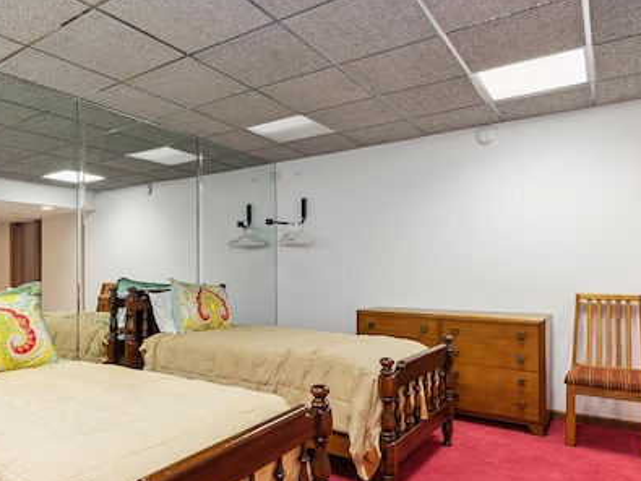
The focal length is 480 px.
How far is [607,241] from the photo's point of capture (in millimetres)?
3877

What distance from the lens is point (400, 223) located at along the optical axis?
471 centimetres

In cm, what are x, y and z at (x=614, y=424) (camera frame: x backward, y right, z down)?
(-378, 216, 138)

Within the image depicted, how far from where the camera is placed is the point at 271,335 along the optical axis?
357 centimetres

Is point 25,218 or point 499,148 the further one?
point 499,148

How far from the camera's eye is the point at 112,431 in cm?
135

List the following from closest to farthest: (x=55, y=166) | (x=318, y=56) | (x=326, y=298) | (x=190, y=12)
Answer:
1. (x=190, y=12)
2. (x=318, y=56)
3. (x=55, y=166)
4. (x=326, y=298)

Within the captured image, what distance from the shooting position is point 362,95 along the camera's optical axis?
11.6 ft

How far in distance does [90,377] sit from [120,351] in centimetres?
159

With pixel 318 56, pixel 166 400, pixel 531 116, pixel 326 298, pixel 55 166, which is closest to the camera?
pixel 166 400

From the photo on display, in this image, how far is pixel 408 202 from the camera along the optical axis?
15.4 feet

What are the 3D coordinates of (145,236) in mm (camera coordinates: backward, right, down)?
(-4022, -1517, -32)

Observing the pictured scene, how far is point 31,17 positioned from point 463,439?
141 inches

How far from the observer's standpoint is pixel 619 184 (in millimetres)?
3860

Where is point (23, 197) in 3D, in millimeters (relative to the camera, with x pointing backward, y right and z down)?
(-3101, -2025, -293)

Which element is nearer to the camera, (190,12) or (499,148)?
(190,12)

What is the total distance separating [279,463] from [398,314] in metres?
2.61

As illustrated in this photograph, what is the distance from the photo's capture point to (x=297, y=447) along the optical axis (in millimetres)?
1729

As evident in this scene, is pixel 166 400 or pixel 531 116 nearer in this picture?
pixel 166 400

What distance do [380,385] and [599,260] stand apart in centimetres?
235

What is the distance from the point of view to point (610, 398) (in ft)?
11.6

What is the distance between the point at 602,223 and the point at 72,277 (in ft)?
13.0

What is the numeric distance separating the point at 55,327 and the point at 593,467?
3594 mm
